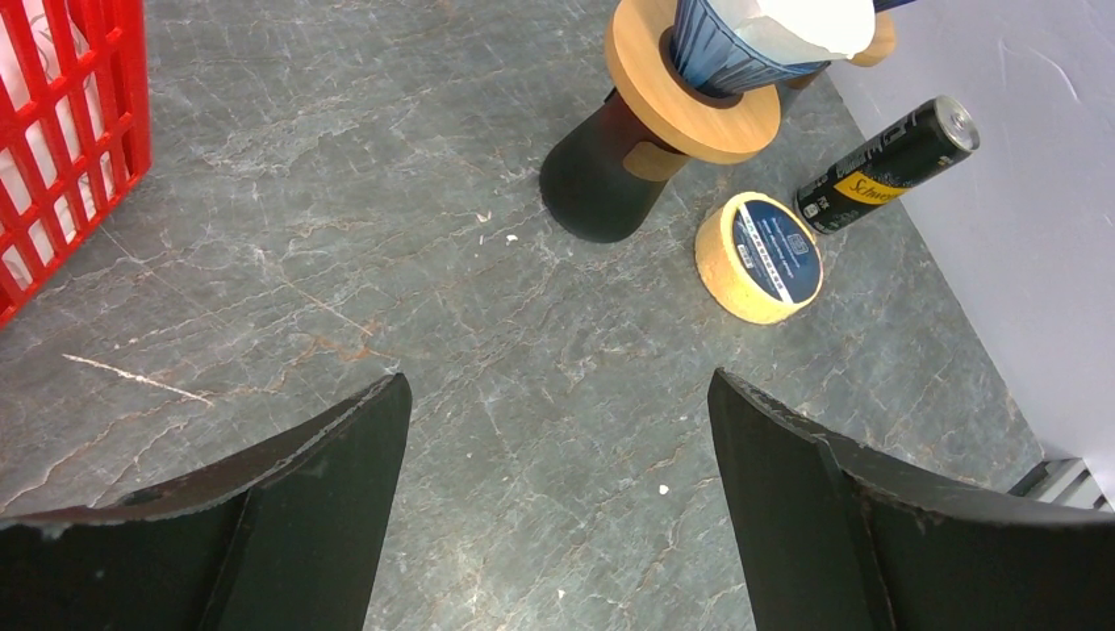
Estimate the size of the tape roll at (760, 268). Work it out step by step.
Real size ≈ 10.0 cm
Opposite edges: (719, 210), (797, 309)
Size in pixels = √((797 - 719)² + (309 - 210)²) = 126 px
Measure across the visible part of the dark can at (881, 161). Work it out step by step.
Real size ≈ 5.3 cm
Opposite edges: (870, 140), (900, 194)
Size in pixels = √((900 - 870)² + (194 - 140)²) = 62 px
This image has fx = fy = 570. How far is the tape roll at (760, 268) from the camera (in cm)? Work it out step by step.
Depth = focal length · real size / size in pixels = 570 · 10.0 / 126 = 45.2 cm
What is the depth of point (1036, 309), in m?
0.605
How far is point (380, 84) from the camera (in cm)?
40.7
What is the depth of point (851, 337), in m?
0.527
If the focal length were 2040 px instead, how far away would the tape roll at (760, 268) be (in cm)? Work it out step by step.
Depth = focal length · real size / size in pixels = 2040 · 10.0 / 126 = 161.9 cm
